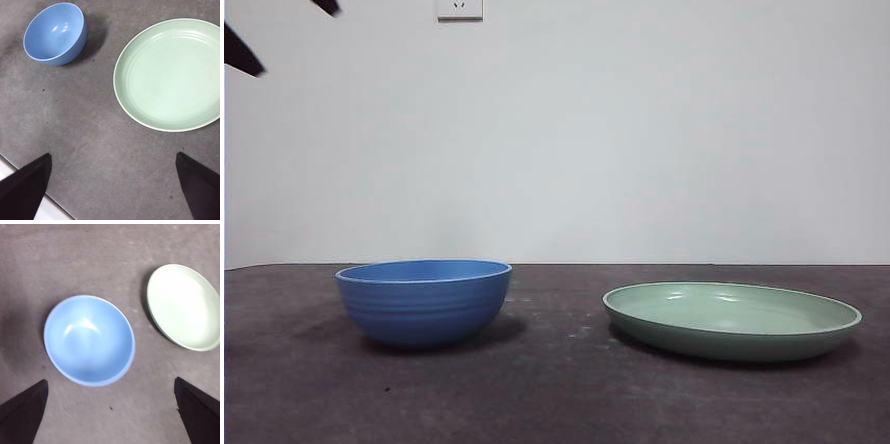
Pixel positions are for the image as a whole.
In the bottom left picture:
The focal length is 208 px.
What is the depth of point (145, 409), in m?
0.356
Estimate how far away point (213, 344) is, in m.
0.438
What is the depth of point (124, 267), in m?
0.447
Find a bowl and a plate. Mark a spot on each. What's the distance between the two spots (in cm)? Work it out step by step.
Bowl: at (89, 340), depth ≈ 35.1 cm
Plate: at (186, 306), depth ≈ 47.0 cm
Difference in the image plane ≈ 21.8 cm
Depth difference = 47.0 - 35.1 = 11.9 cm
Distance = sqrt(difference in the image plane^2 + depth difference^2) = sqrt(21.8^2 + 11.9^2) = 24.8 cm
